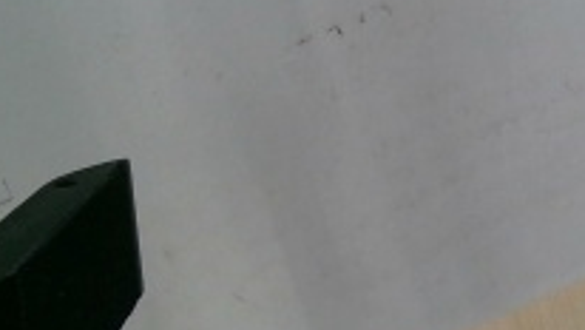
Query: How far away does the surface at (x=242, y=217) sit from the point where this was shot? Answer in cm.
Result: That's 20.7 cm.
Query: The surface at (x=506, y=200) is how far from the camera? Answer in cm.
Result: Roughly 21.4 cm.
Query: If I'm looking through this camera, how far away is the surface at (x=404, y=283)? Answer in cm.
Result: About 21.5 cm.
